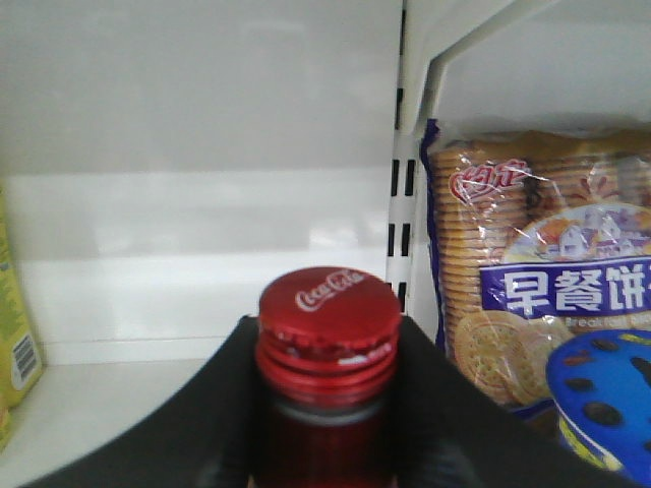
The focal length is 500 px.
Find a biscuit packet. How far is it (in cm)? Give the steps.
Position in the image: (539, 216)
Opposite edges: (536, 132), (536, 416)
Span in pixels = 416 - 132 = 284 px
Physical span ~ 16.6 cm
Depth = focal length * physical span / span in pixels = 500 * 16.6 / 284 = 29.2 cm
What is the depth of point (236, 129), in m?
0.340
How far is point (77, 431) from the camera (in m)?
0.328
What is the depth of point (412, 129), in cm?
33.0
